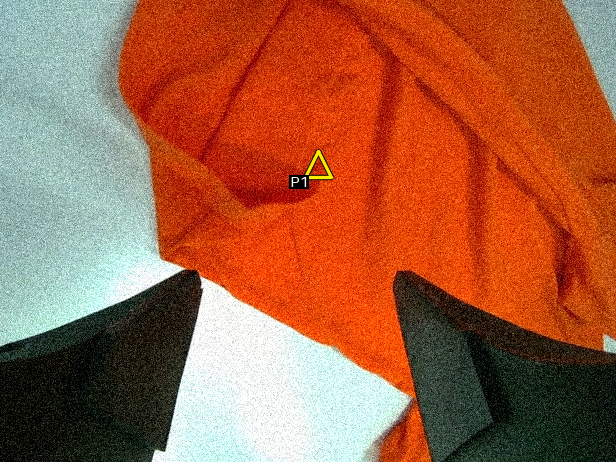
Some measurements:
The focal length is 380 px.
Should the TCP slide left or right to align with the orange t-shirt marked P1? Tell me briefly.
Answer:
Right!
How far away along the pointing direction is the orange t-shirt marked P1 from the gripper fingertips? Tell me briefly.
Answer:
0.103m or so.
